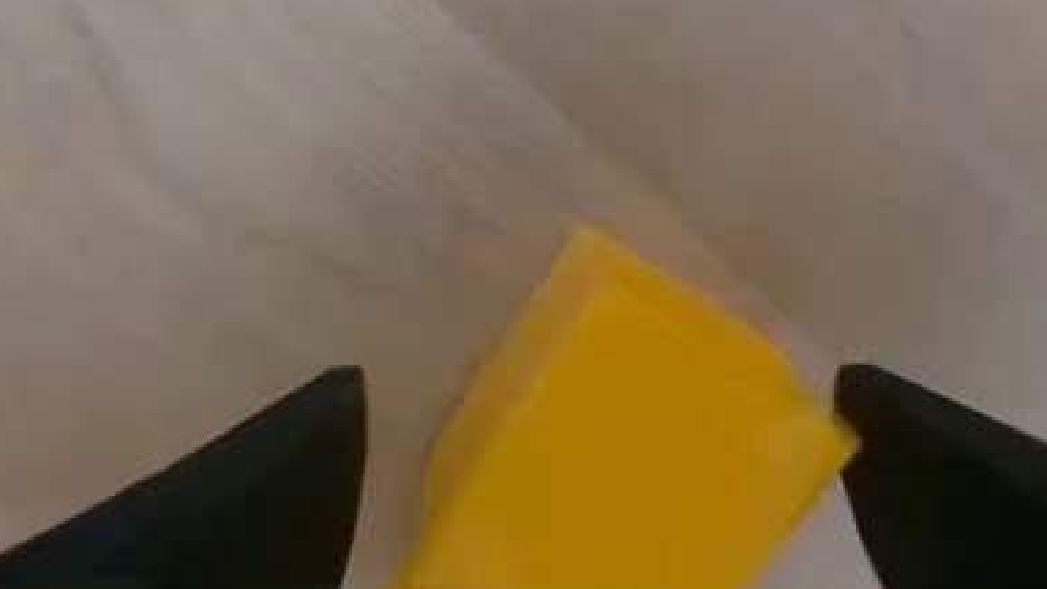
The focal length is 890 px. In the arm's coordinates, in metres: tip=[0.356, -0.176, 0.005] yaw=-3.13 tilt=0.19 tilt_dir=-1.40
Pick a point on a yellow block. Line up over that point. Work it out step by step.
Yellow block: pixel (614, 470)
Going straight down, the gripper lands at: (596, 400)
Error right in the picture ≈ 0.001 m
Error up in the picture ≈ 0.000 m
Picture right, in the arm's axes = (cos(yaw), sin(yaw)) = (cos(-3.13), sin(-3.13)) = (-1.000, -0.012)
Picture up, in the arm's axes = (-sin(yaw), cos(yaw)) = (0.012, -1.000)
Move = error right × picture right + error up × picture up = 0.001 × (-1.000, -0.012) + 0.000 × (0.012, -1.000) = (-0.001, 0.000) m
Goal = tip + move = (0.356, -0.176) + (-0.001, 0.000) = (0.355, -0.176) m
Length of the move = √((-0.001)² + 0.000²) = 0.001 m
Lined up before moving (within 0.02 m)? 0.001 < 0.02, so yes
